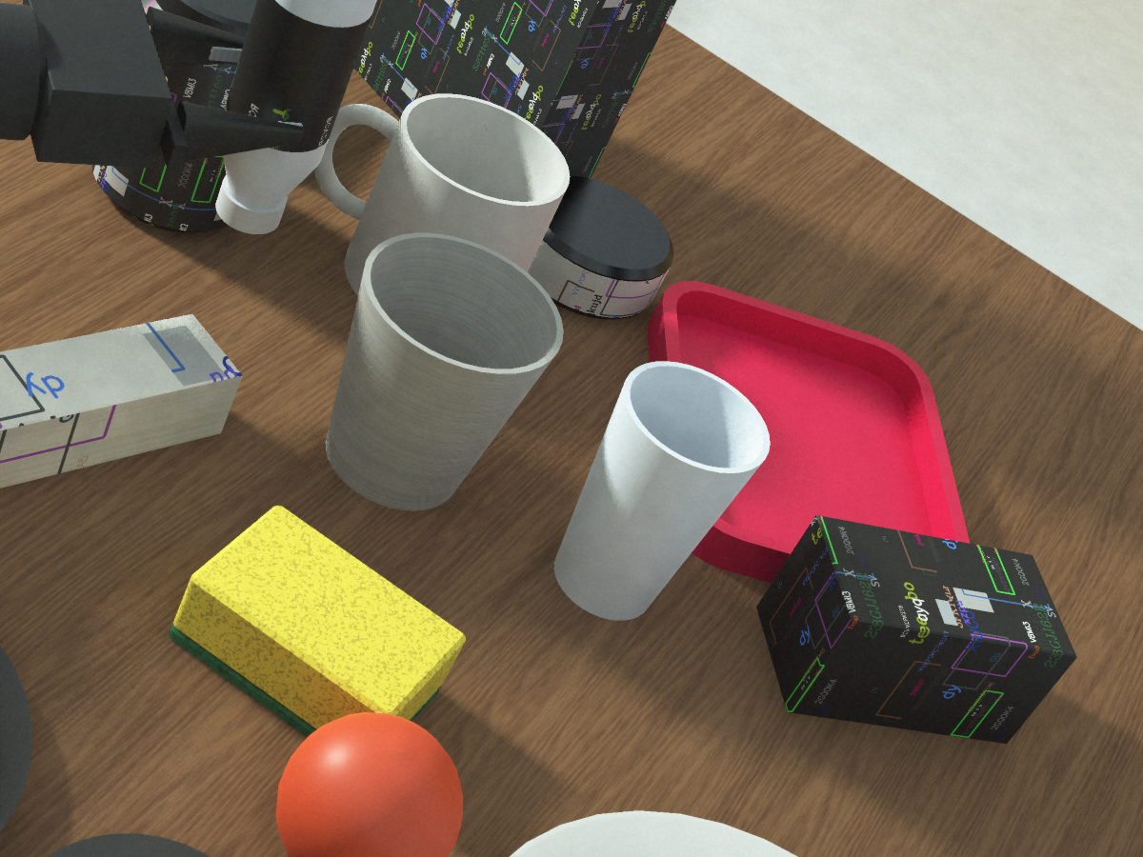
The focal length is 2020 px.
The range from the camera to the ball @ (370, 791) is sixty-nine centimetres.
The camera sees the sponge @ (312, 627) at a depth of seventy-seven centimetres.
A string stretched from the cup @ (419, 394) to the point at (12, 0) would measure thirty-nine centimetres.
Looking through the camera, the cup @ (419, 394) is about eighty-four centimetres away.
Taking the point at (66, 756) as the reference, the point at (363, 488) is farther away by sixteen centimetres.
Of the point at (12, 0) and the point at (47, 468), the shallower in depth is the point at (47, 468).
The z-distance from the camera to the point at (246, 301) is ninety-six centimetres.
